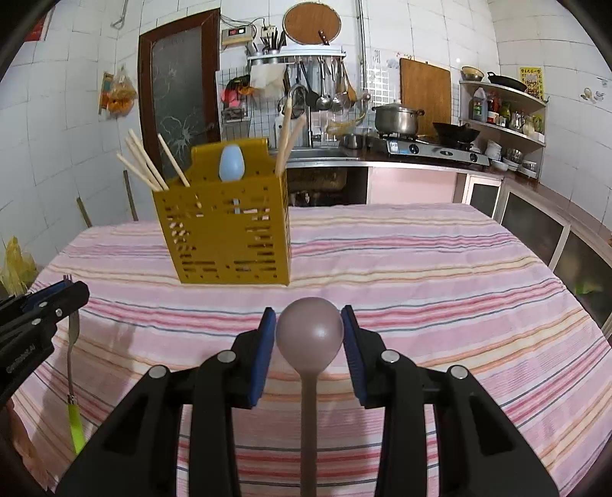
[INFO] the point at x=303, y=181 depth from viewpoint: 1067 mm.
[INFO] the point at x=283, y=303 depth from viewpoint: 248 mm.
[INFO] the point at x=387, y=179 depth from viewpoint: 1034 mm.
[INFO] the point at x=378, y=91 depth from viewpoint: 1233 mm.
